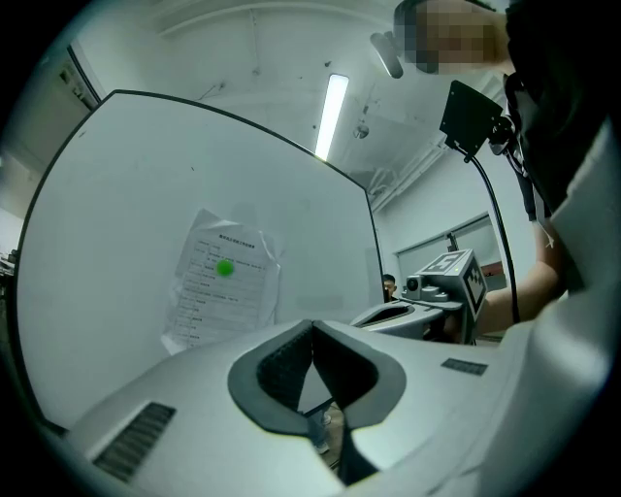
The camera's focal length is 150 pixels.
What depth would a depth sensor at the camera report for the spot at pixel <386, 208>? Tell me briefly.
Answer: Around 3.459 meters.
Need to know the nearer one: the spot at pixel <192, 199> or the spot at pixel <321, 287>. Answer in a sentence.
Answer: It looks like the spot at pixel <192, 199> is nearer.
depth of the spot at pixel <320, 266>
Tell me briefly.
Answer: 0.419 meters.
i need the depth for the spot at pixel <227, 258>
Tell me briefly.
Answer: 0.269 meters or so.
